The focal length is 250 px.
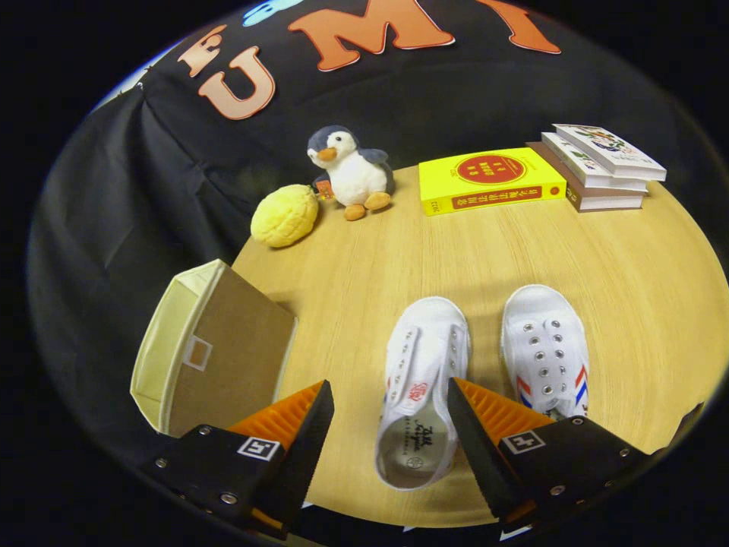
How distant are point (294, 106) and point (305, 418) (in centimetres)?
81.7

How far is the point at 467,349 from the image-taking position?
22.8 centimetres

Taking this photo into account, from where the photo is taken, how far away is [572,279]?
234 millimetres

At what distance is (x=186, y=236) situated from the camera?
2.834 feet

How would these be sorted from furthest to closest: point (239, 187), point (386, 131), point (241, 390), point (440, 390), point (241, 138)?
point (239, 187), point (241, 138), point (386, 131), point (241, 390), point (440, 390)

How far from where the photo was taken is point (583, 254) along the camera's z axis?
9.66 inches

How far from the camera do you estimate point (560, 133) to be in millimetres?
338

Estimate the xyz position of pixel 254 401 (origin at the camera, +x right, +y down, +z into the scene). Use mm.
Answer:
(-158, 201, 280)

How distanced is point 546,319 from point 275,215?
513 millimetres

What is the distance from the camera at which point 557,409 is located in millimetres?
124

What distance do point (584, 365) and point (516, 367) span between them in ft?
0.220

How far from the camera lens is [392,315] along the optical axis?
324 mm

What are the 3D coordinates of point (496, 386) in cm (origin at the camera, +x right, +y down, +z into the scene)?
(13.5, 13.5, 20.8)

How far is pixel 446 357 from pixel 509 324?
0.072 m

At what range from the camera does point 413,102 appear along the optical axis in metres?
0.486

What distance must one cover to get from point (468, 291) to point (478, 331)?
6.4 cm

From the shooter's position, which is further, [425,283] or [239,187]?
[239,187]

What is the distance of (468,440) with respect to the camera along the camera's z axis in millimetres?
81

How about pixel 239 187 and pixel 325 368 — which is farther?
pixel 239 187

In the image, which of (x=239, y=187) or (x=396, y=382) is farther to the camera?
(x=239, y=187)

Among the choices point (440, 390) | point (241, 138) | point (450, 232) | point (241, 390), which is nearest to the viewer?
point (440, 390)

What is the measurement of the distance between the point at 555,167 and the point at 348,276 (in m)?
0.457

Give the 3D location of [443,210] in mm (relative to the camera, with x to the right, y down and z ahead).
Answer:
(137, -127, 409)
